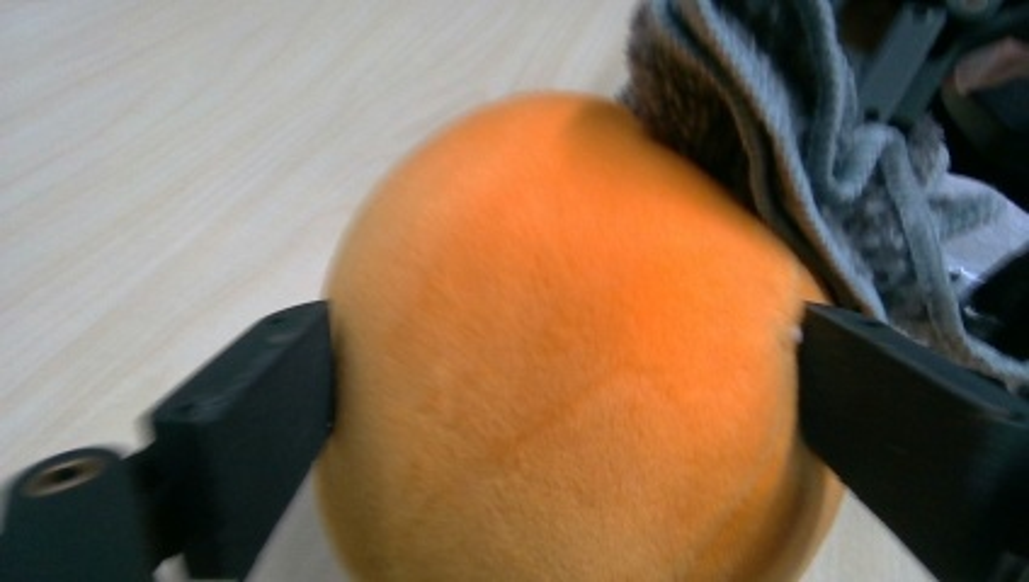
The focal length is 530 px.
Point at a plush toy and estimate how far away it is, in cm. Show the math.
Pixel: (559, 352)
Edge pixels: (336, 337), (792, 337)
Apparent span = 792 - 336 = 456 px
True span ≈ 8.0 cm
Distance from the camera = focal length * true span / apparent span = 530 * 8.0 / 456 = 9.3 cm
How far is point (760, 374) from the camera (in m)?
0.087
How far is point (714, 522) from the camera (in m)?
0.083
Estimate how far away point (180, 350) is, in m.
0.174
